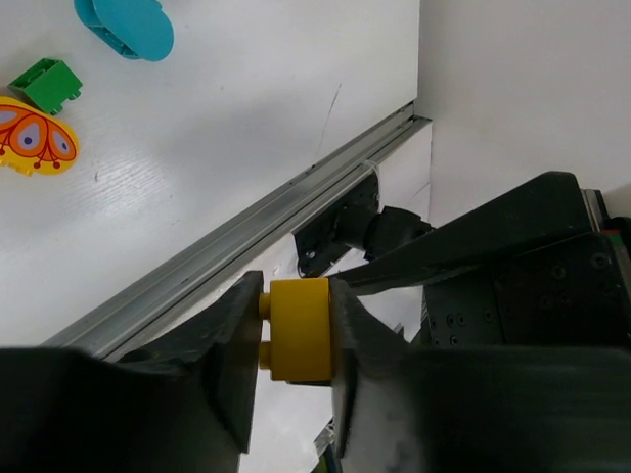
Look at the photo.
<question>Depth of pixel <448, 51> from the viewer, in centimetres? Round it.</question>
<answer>67 centimetres, roughly.</answer>
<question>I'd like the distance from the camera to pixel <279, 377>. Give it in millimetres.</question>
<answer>The camera is 121 millimetres from pixel <279, 377>.</answer>
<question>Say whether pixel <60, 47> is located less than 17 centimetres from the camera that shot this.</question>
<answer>no</answer>
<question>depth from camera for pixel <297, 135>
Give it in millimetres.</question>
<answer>Estimated at 494 millimetres.</answer>
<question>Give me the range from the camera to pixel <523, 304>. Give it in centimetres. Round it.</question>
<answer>Looks like 15 centimetres.</answer>
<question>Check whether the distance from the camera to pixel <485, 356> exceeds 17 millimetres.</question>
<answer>yes</answer>
